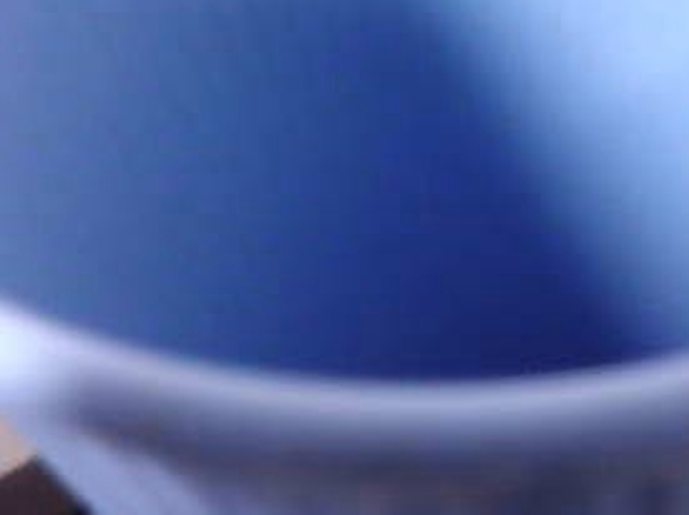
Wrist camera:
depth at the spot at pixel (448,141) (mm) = 127
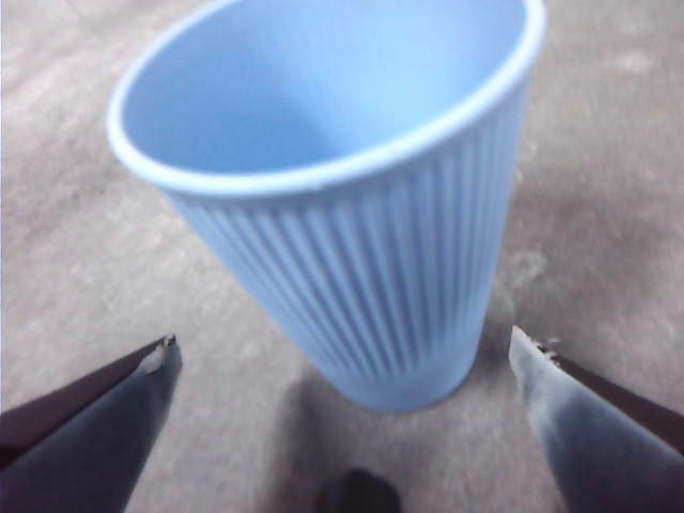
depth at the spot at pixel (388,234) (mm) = 72
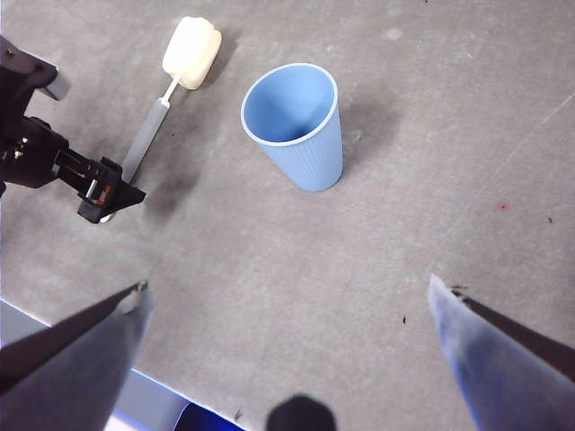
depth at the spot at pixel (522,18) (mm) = 426
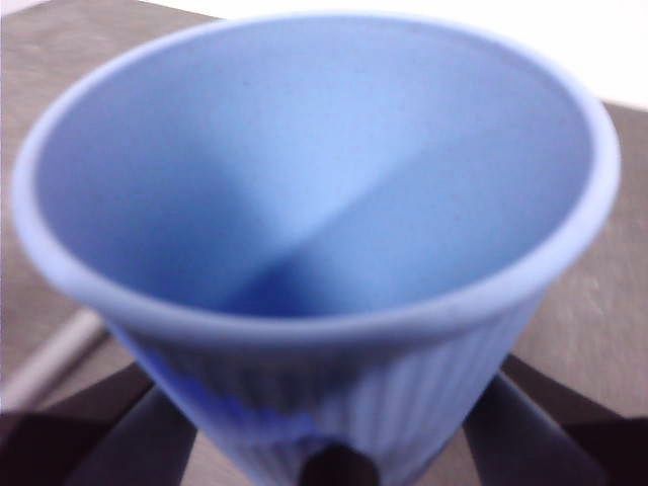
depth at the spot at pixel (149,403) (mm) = 101
